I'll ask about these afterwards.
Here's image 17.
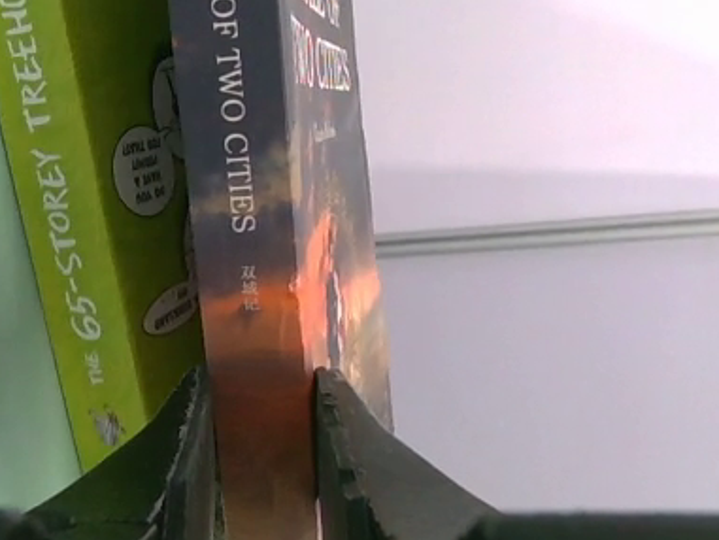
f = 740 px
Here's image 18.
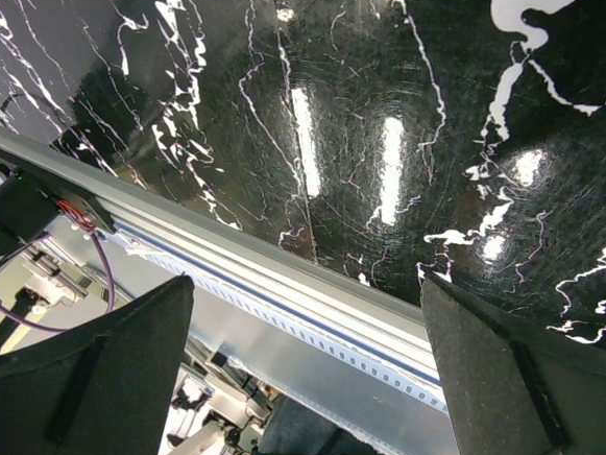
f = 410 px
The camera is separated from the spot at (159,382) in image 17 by 16.7 cm.
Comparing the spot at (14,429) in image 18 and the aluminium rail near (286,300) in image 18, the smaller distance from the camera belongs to the spot at (14,429) in image 18.
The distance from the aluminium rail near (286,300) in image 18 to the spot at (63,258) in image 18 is 86.8 cm.
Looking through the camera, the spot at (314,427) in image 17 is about 12.7 cm away.
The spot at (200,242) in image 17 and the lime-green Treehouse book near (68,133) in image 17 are 4.6 cm apart.
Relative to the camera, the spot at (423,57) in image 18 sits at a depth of 12.1 cm.
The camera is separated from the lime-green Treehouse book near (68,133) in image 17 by 14.5 cm.
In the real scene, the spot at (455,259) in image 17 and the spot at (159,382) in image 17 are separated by 77.5 cm, point to point.
